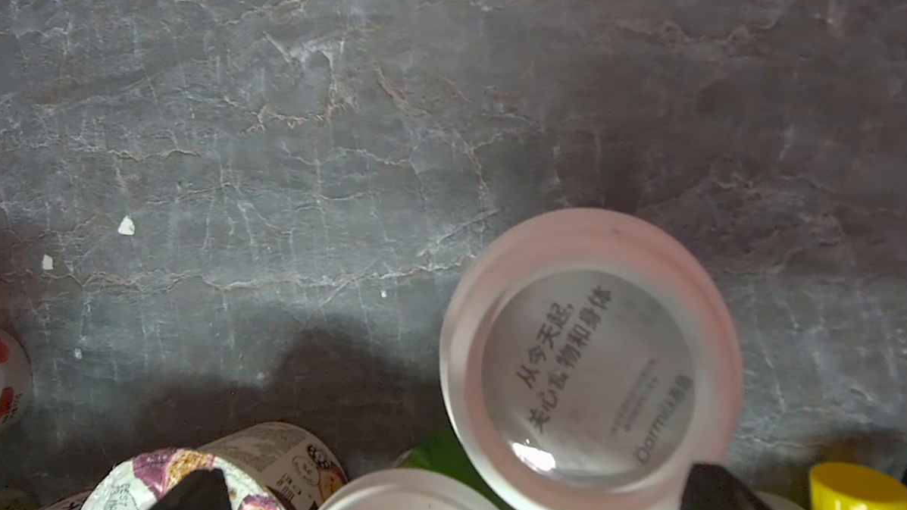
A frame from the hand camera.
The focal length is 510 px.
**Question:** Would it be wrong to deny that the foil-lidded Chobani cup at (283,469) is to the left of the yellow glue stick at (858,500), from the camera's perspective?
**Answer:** yes

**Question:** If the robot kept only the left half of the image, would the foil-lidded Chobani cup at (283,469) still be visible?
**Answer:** yes

